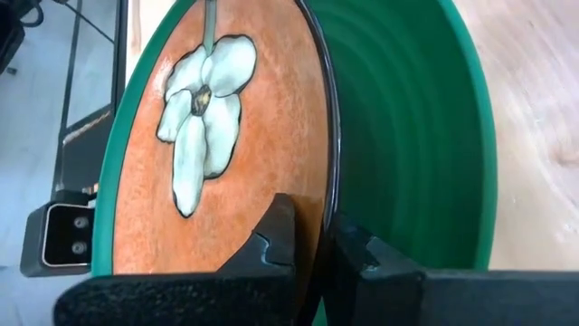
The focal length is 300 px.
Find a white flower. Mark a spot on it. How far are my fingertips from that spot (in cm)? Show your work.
Where the fingertips would meet: pixel (316, 210), depth ≈ 10.9 cm
White flower: pixel (208, 80), depth ≈ 16.2 cm
Ahead = object depth - fingertip depth = 16.2 - 10.9 = 5.3 cm
Right of the fingertips ≈ -5.4 cm
Down from the fingertips ≈ -6.3 cm
Straight-line distance = √(ahead² + right² + down²) = √(5.3² + (-5.4)² + (-6.3)²) = 9.8 cm
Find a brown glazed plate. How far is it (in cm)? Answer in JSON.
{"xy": [223, 139], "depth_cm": 14.6}
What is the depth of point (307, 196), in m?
0.097
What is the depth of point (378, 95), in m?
0.150
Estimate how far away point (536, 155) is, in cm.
12.6
